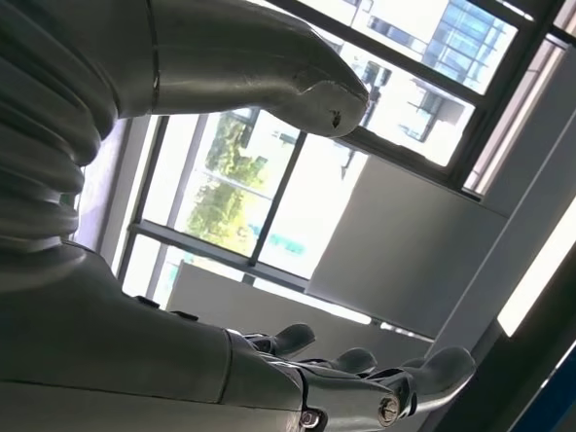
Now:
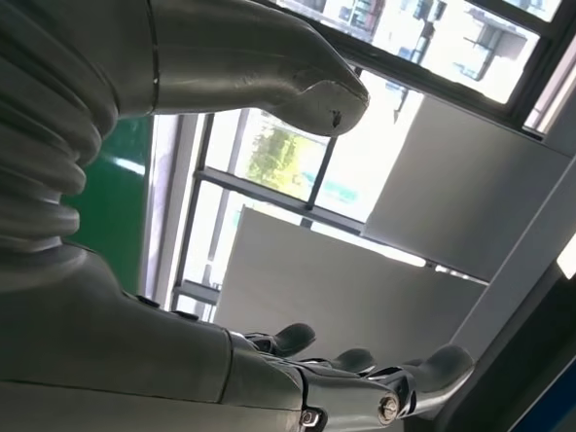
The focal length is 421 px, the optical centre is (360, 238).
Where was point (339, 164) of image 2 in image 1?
[284, 219]
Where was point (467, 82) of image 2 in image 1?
[410, 144]
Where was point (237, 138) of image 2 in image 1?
[180, 190]
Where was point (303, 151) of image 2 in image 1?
[249, 205]
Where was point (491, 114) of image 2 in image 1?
[432, 175]
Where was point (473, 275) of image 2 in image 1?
[418, 333]
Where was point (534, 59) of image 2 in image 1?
[471, 127]
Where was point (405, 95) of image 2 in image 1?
[352, 153]
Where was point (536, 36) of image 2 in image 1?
[472, 106]
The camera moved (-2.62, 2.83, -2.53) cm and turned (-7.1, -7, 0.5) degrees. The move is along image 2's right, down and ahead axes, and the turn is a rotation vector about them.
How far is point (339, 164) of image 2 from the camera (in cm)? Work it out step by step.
Match in image 1: (284, 219)
Lens distortion: small
Without the rotation = (284, 219) rotated by (7.1, 7, -0.5) degrees = (335, 167)
Parallax in x = 335 - 339 = -4 px, too small to triangulate
Estimated depth ~ 307.2 cm
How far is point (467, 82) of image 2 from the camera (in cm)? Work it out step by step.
Match in image 1: (410, 144)
Lens distortion: small
Without the rotation = (410, 144) rotated by (7.1, 7, -0.5) degrees = (465, 84)
Parallax in x = 465 - 467 = -2 px, too small to triangulate
Estimated depth ~ 266.1 cm
